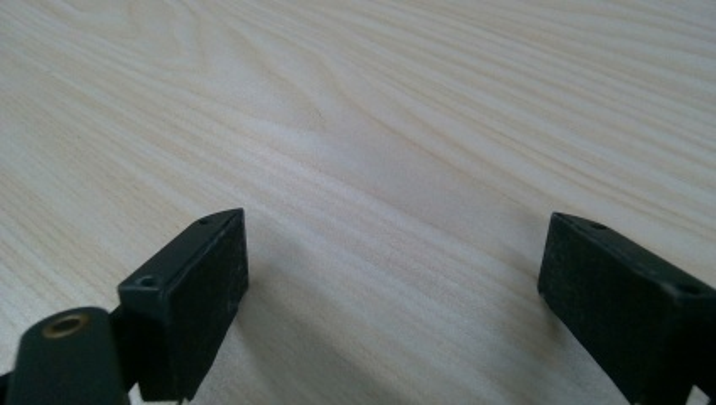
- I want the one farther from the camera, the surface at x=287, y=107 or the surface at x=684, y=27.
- The surface at x=684, y=27
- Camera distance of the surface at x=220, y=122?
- 132 mm
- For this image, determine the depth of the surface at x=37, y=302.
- 100 mm
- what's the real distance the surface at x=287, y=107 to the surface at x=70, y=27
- 106 mm
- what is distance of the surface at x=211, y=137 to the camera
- 128 mm
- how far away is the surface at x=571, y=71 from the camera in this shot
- 145 mm
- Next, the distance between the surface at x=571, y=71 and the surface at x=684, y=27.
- 60 mm
